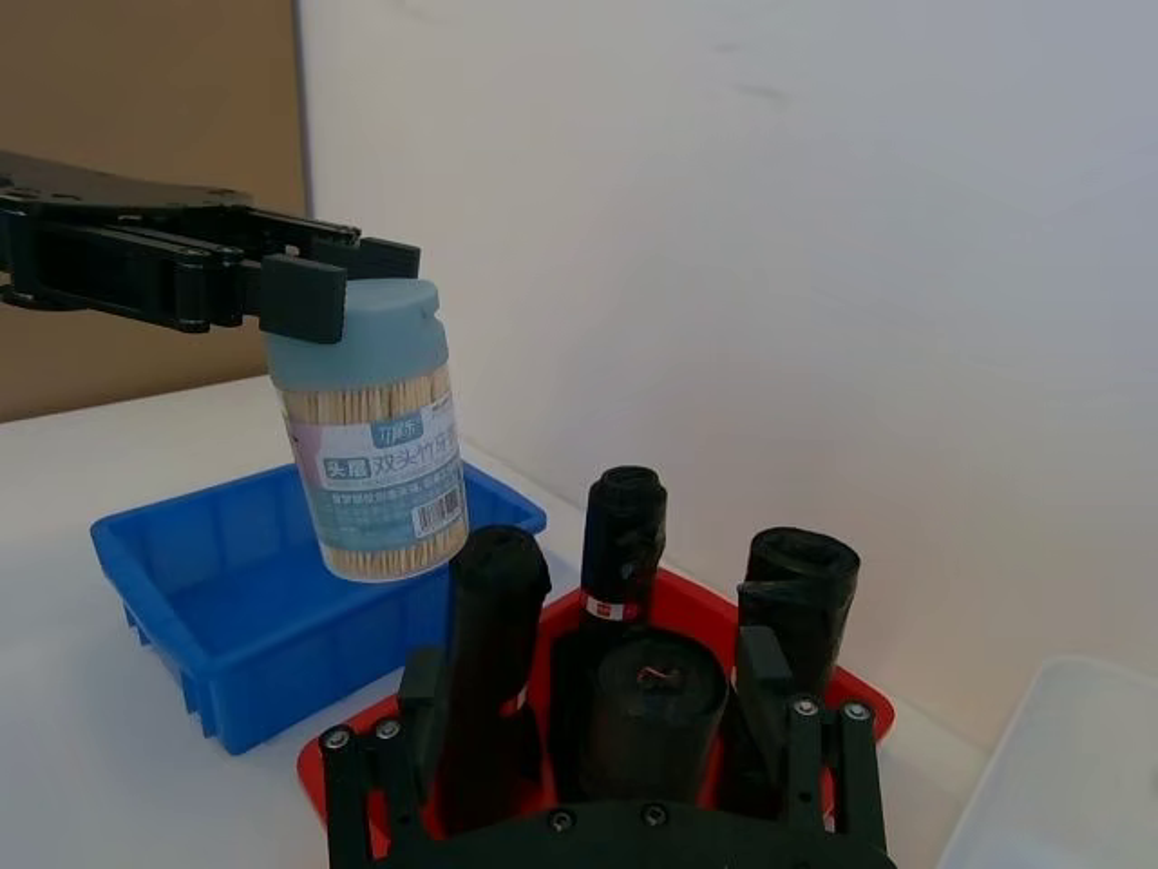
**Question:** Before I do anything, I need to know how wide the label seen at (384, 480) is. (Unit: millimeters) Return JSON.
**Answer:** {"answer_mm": 45}

